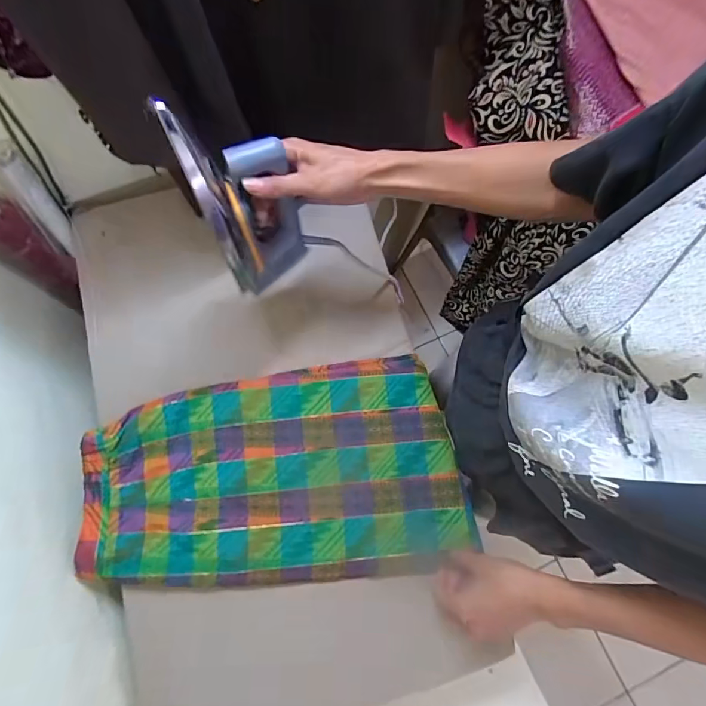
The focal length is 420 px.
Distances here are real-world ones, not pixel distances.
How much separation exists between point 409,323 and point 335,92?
3.006 ft

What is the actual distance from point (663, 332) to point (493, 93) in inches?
21.19

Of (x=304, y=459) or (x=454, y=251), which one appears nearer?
(x=304, y=459)

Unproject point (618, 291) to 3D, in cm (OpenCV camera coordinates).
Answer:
(18.1, -4.2, 28.9)

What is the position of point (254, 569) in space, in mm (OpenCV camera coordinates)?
(-127, 279, 546)

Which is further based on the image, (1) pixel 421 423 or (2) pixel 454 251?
(2) pixel 454 251

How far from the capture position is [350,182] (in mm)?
439

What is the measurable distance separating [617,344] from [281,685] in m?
0.62

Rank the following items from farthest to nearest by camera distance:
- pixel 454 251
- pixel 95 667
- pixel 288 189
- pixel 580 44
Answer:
pixel 454 251 → pixel 580 44 → pixel 95 667 → pixel 288 189

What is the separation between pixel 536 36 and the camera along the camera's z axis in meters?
0.61

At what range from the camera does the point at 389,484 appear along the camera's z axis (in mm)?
584

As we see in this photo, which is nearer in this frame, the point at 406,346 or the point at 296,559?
the point at 296,559

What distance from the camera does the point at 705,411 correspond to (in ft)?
0.82

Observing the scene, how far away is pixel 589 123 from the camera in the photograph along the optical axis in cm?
58.6

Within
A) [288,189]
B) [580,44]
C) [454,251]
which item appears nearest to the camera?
[288,189]

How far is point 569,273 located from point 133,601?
2.134 feet

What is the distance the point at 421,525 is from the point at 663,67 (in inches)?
27.24

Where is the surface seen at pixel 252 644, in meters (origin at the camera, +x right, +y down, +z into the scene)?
(-0.144, 0.418, 0.607)

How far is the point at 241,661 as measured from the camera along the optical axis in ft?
1.94

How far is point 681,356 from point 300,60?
0.60 m

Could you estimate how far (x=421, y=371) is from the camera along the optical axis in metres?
0.62

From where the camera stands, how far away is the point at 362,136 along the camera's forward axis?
0.74 m

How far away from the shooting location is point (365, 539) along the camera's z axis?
565 millimetres
